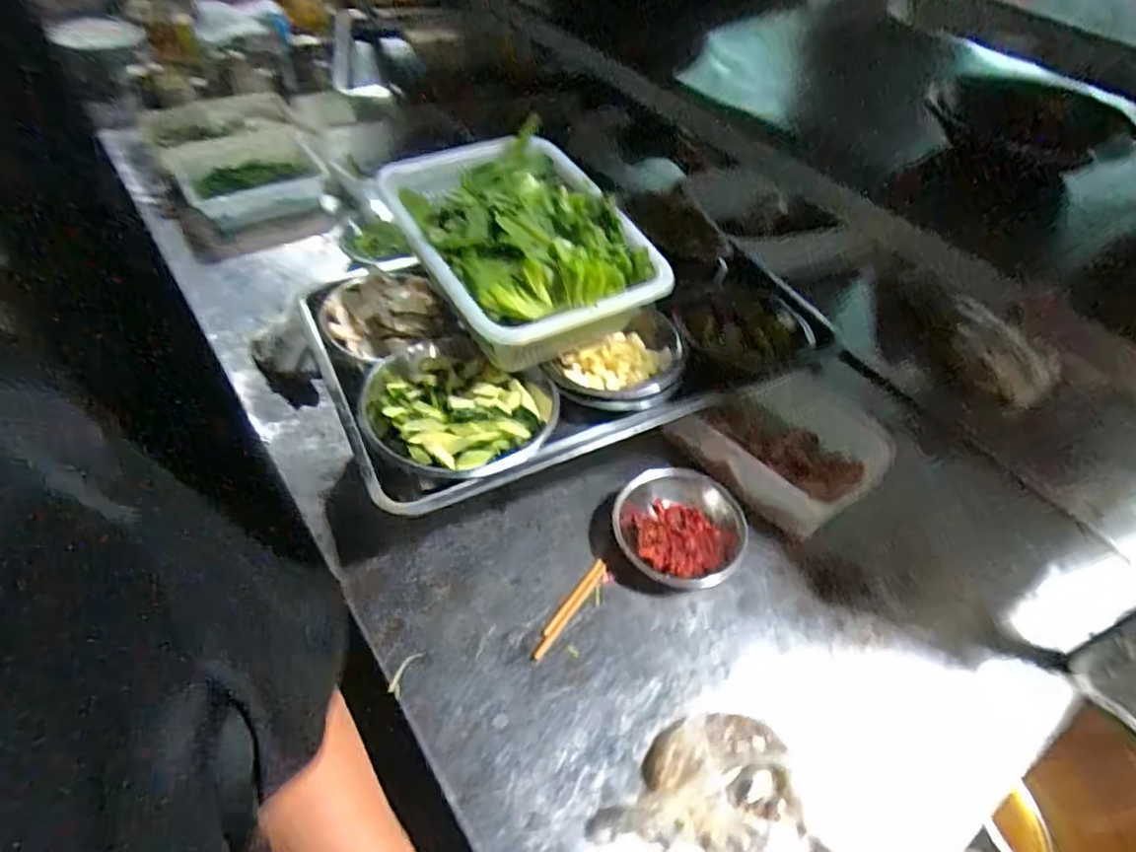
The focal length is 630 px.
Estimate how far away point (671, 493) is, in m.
0.685
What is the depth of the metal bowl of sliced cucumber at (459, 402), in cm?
66.6
